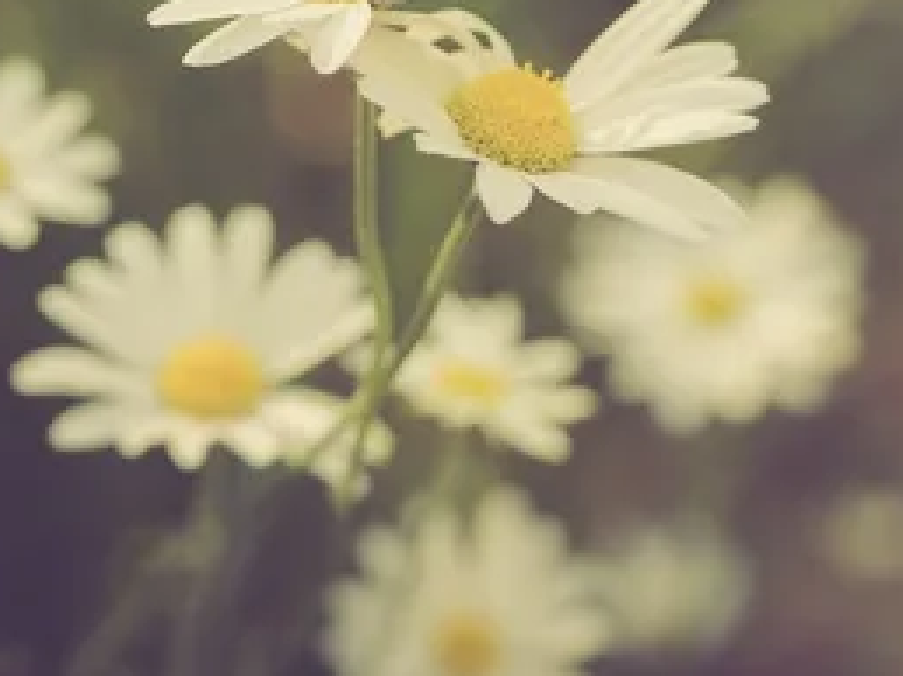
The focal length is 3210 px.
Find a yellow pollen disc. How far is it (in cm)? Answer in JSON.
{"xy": [516, 120], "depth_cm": 29.5}
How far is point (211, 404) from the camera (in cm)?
31.8
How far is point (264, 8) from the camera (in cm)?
28.4
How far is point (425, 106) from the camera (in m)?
0.290
